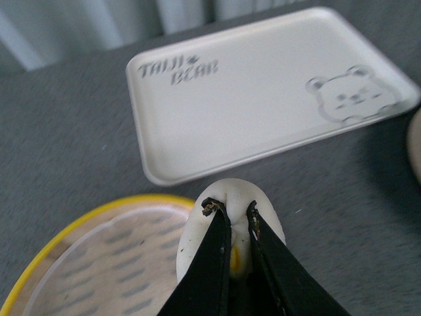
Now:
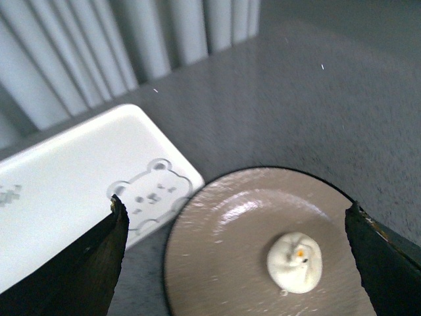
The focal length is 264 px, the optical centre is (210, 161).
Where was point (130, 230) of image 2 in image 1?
[334, 121]
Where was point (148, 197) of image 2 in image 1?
[350, 97]
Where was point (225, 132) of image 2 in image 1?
out of view
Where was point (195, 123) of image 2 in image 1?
[401, 39]
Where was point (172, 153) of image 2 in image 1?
[374, 63]
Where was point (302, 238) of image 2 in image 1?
out of view
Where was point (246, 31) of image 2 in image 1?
out of view
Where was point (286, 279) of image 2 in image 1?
out of view
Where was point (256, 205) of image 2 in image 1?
out of view
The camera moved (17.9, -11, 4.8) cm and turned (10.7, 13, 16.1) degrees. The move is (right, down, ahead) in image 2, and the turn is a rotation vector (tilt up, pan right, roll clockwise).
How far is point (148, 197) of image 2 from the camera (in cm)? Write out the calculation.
Match in image 1: (350, 97)
Lens distortion: small
Corrected for the turn = (350, 97) rotated by (-10.7, -13, -16.1) degrees = (264, 126)
Parallax in x = 264 - 148 = 116 px
Pixels from centre = 264 - 210 = 54 px
Depth = (focal length * move right - pixels from centre * move ahead) / parallax = (264 * 17.9 - 54 * 4.8) / 116 = (4725.6 - 259.2) / 116 = 4466.4 / 116 = 38.5 cm
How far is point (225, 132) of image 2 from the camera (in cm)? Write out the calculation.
Match in image 1: out of view, so can't triangulate
Depth ~ 44.4 cm
